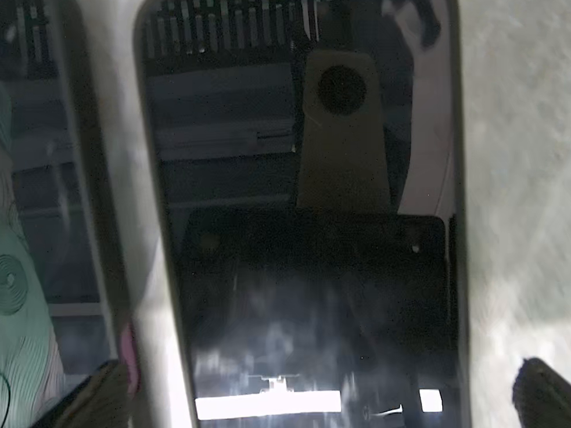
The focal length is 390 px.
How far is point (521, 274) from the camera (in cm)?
10.5
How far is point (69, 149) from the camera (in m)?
0.095
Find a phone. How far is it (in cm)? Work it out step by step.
Position in the image: (301, 66)
Edges: (165, 242), (464, 233)
Apparent size = sqrt((464 - 165)**2 + (242 - 233)**2) = 299 px
Real size ~ 7.7 cm
Distance = focal length * real size / apparent size = 390 * 7.7 / 299 = 10.0 cm
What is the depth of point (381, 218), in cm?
10.0
